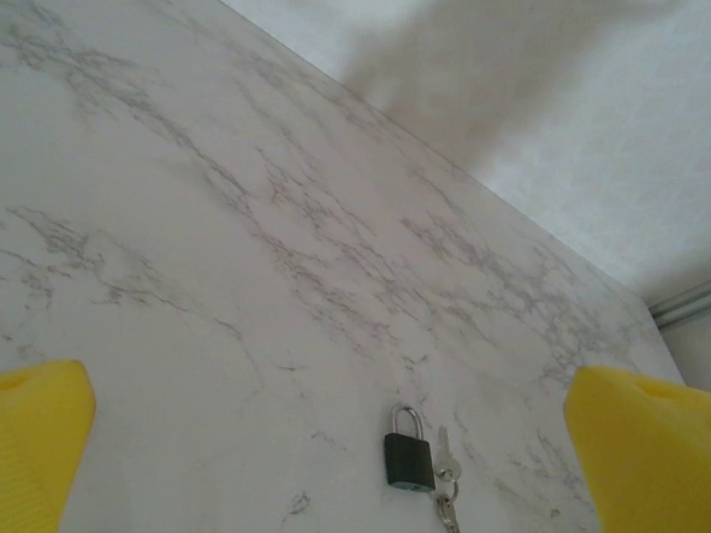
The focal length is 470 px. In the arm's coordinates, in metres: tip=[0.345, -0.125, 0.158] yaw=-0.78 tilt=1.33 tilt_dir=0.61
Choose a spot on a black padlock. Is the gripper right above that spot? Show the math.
Black padlock: pixel (408, 459)
Spot straight below the gripper: (104, 523)
Gap right in the image ≈ 0.156 m
Gap up in the image ≈ 0.054 m
Image right, in the arm's axes = (cos(yaw), sin(yaw)) = (cos(-0.78), sin(-0.78)) = (0.711, -0.703)
Image up, in the arm's axes = (-sin(yaw), cos(yaw)) = (0.703, 0.711)
Move = gap right · image right + gap up · image up = 0.156 · (0.711, -0.703) + 0.054 · (0.703, 0.711) = (0.149, -0.071) m
Target = tip + move = (0.345, -0.125) + (0.149, -0.071) = (0.494, -0.196) m
Length of the move = √(0.149² + (-0.071)²) = 0.165 m
Lined up (within 0.02 m)? 0.165 ≥ 0.02, so no
